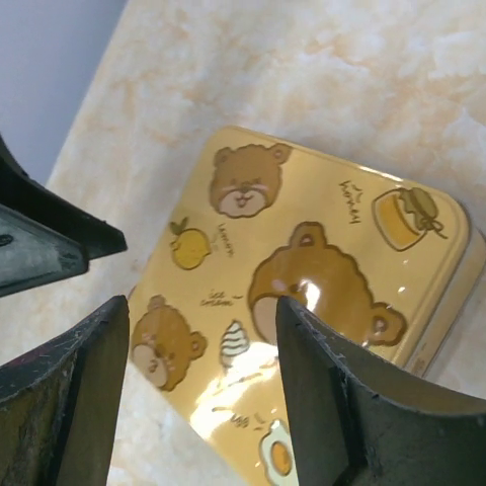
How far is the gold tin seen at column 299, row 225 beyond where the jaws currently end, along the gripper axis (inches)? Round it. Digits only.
3
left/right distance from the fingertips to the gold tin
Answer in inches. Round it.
right 2
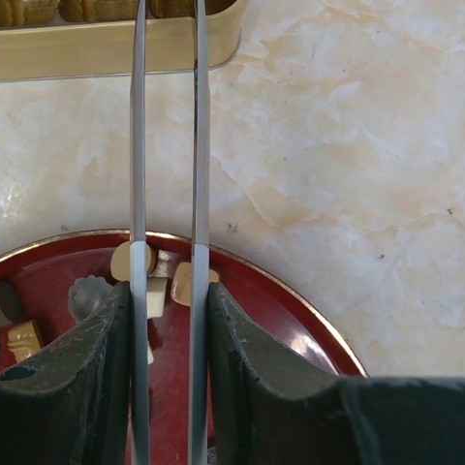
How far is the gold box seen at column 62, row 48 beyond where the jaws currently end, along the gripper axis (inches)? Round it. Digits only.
5
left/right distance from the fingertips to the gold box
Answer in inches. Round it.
left 2
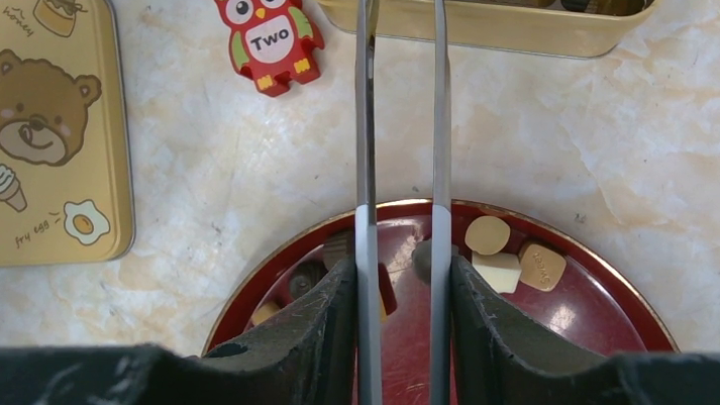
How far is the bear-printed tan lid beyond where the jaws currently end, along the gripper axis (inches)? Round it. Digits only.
5
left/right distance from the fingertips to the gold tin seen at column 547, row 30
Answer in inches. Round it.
right 3
